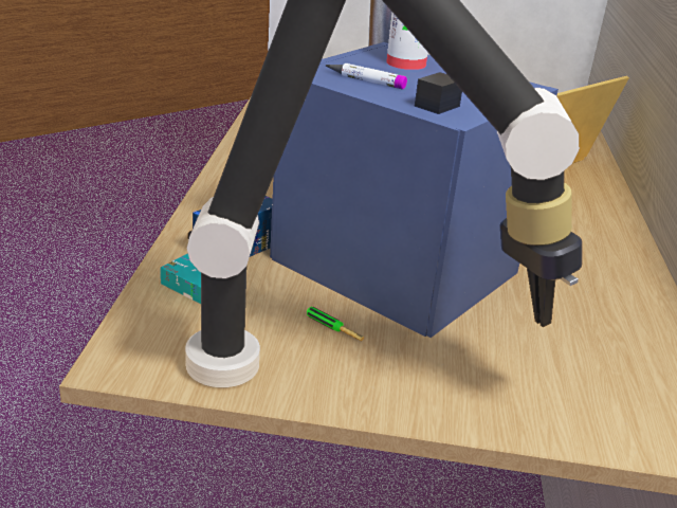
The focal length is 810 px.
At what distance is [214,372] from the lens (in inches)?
39.21

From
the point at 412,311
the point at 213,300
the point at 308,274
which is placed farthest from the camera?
the point at 308,274

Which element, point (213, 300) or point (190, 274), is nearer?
point (213, 300)

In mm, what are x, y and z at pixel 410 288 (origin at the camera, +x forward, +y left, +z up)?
(1135, -101, -48)

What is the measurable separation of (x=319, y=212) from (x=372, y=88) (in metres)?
0.199

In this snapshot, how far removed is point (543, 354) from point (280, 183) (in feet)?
1.497

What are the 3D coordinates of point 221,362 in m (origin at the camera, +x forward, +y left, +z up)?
(1.002, 0.146, -0.136)

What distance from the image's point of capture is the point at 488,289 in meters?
1.253

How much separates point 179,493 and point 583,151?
4.080ft

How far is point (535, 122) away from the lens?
0.814 metres

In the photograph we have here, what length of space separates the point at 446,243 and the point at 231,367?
326 millimetres

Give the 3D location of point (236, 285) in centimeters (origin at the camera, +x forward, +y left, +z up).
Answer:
(96.4, 12.3, -3.8)

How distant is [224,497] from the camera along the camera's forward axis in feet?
6.476

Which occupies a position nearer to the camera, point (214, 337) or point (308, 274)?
point (214, 337)

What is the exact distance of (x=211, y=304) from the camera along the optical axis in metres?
0.974

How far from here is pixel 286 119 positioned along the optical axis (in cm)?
85.7

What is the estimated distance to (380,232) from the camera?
113.5 centimetres

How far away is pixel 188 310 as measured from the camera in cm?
115.7

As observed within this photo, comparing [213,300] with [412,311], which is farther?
[412,311]

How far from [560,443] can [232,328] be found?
1.374ft

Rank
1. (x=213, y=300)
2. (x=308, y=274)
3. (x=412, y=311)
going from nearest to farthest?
1. (x=213, y=300)
2. (x=412, y=311)
3. (x=308, y=274)

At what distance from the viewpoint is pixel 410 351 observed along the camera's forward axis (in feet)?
3.658

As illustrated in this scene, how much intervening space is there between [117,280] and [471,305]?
72.69 inches
